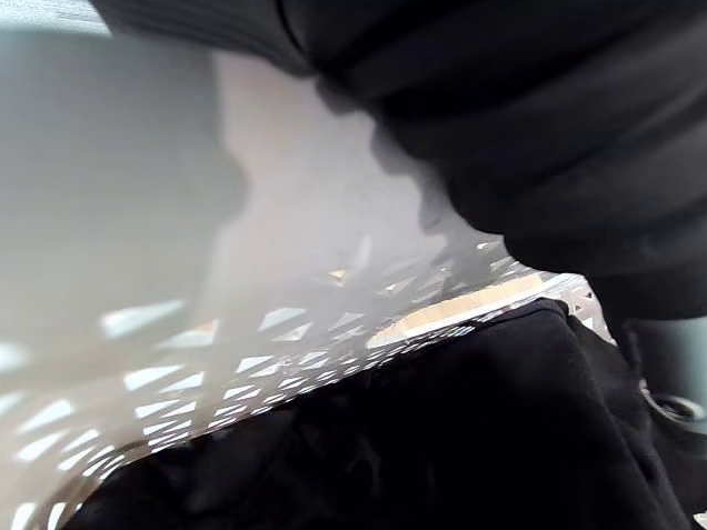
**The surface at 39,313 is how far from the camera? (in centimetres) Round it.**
That's 5cm.

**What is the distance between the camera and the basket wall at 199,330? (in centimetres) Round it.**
Around 8cm.

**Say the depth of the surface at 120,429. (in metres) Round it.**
Somewhere near 0.11m.

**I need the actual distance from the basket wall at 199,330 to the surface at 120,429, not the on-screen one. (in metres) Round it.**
Straight line: 0.06m.

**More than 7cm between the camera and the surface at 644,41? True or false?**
False.

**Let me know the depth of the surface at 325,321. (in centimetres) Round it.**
Its depth is about 10cm.

